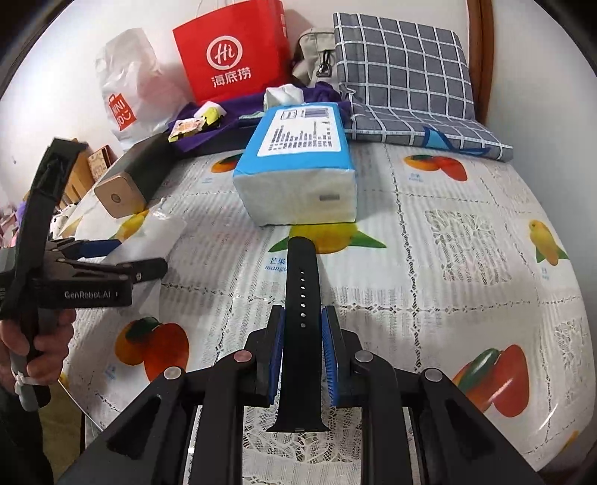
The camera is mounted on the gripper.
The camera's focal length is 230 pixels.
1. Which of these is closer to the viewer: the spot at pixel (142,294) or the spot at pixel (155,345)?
spot at pixel (155,345)
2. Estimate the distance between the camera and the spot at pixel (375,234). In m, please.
0.176
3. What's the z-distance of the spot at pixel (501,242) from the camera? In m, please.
0.153
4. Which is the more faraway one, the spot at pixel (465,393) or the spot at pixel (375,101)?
spot at pixel (375,101)
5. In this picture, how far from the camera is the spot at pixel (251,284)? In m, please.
0.162
